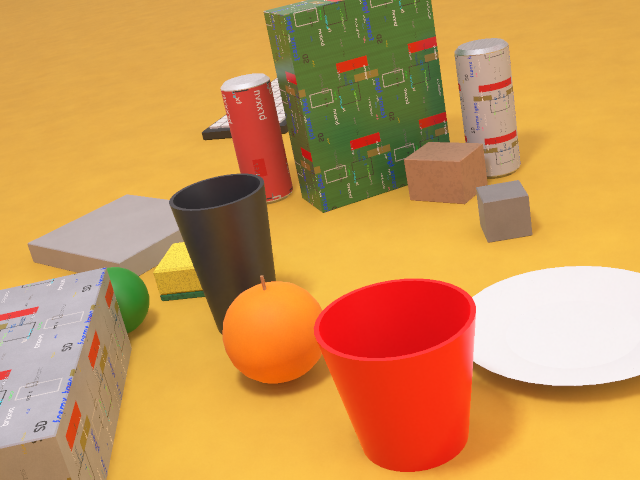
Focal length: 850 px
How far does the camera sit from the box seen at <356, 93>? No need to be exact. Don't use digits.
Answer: Eight hundred forty-eight millimetres
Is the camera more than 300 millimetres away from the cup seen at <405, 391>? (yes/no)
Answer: Yes
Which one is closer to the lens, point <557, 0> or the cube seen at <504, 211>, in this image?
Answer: The cube seen at <504, 211>
